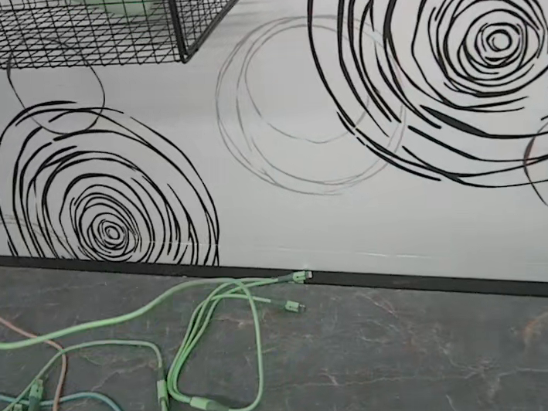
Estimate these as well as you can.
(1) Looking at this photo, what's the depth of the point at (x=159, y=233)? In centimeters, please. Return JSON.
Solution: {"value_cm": 67.5}
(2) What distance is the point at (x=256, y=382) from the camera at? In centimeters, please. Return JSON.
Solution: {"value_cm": 50.1}
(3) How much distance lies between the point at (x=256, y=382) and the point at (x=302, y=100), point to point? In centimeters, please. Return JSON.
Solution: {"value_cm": 26.1}
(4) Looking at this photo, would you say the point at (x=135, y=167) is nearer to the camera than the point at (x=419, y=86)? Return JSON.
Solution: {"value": false}
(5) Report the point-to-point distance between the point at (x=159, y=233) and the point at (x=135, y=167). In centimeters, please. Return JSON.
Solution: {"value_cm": 9.0}
